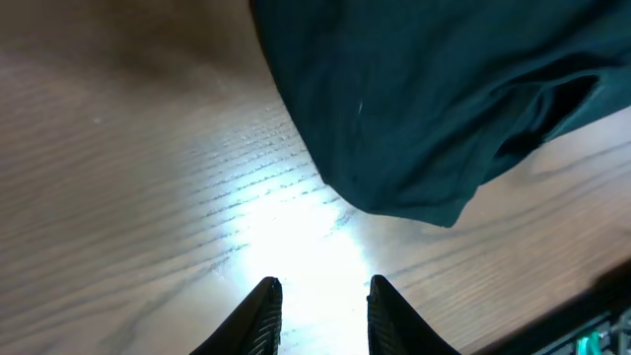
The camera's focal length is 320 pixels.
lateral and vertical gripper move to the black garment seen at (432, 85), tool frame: 6.8 centimeters to the right, 3.8 centimeters up
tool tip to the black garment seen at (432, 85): 14.7 centimeters
